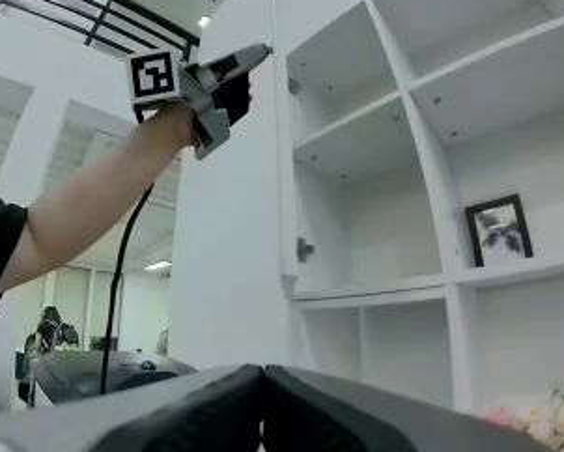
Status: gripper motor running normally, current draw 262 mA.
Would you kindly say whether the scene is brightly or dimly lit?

Brightly lit

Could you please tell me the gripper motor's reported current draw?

The gripper motor's reported current draw is 262 mA.

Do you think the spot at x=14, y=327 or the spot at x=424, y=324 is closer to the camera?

The spot at x=424, y=324.

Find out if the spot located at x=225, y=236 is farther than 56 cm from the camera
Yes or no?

Yes.

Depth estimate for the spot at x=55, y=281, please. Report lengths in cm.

Approx. 456.2 cm.

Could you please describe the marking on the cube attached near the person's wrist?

Black-and-white square fiducial marker

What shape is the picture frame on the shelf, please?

Rectangular

